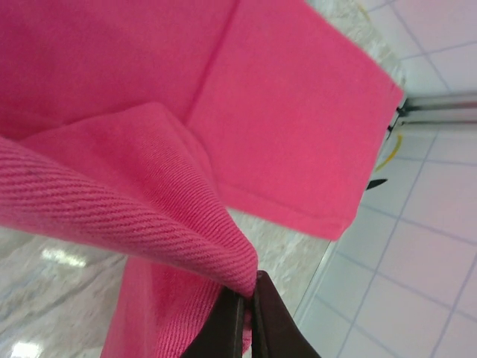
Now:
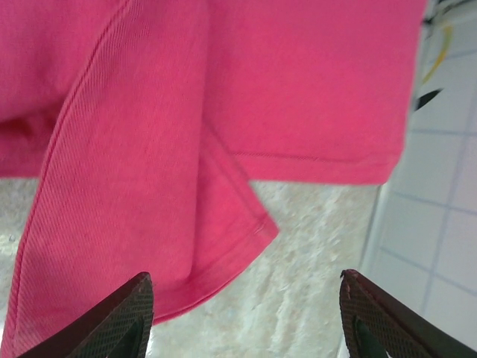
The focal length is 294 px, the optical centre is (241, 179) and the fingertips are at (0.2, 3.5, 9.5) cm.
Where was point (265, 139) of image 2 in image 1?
[260, 181]
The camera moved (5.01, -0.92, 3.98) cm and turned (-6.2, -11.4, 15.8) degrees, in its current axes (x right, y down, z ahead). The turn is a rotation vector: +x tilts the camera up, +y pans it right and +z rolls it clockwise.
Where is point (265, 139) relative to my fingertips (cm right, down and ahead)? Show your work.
Match in image 1: (260, 181)
Lens distortion: small
Corrected for the turn = (260, 181) rotated by (6.2, 11.4, -15.8) degrees = (315, 135)
Disparity in x = 315 − 265 = 50 px
Pixels from centre = 315 − 241 = 74 px
Depth = (focal length × move right − pixels from centre × move ahead) ÷ disparity = (294 × 5.01 − 74 × 3.98) ÷ 50 = (1472.94 − 294.52) ÷ 50 = 1178.42 ÷ 50 = 23.6 cm
Right of the camera = (x − centre x) × depth ÷ focal length = (265 − 241) × 23.6 ÷ 294 = 1.9 cm
Down from the camera = (y − centre y) × depth ÷ focal length = (139 − 179) × 23.6 ÷ 294 = -3.2 cm
From the fingertips = (right, down, depth) − fingertips = (1.9, -3.2, 23.6) − (0.2, 3.5, 9.5) = (1.7, -6.7, 14.1) cm
Would the fingertips close on that exact spot? no
